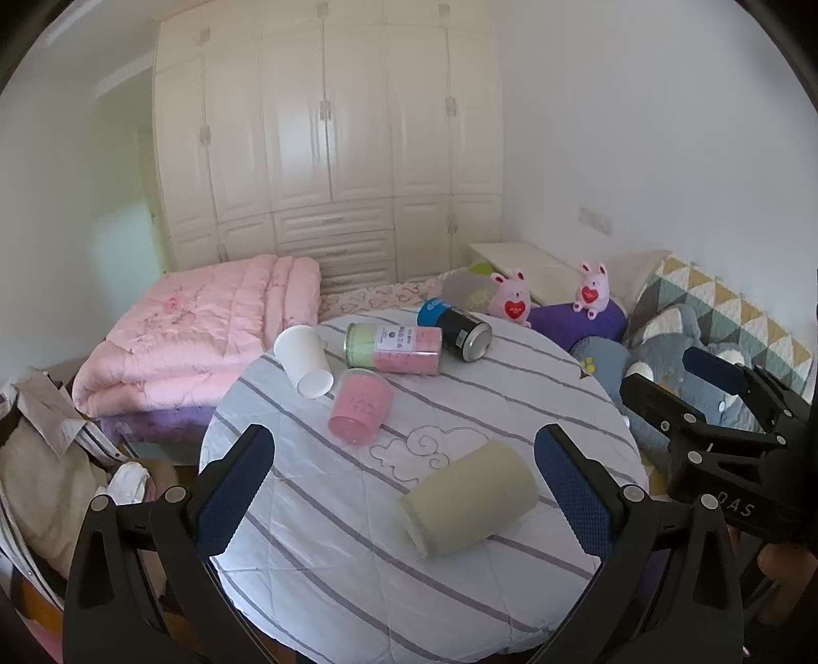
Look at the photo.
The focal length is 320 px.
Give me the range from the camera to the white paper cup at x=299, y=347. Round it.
I'd say 16 inches.
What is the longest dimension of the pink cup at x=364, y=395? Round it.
It's 3 inches long.
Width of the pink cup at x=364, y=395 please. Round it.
My estimate is 2 inches.
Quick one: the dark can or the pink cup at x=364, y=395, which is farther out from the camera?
The dark can sits farther back.
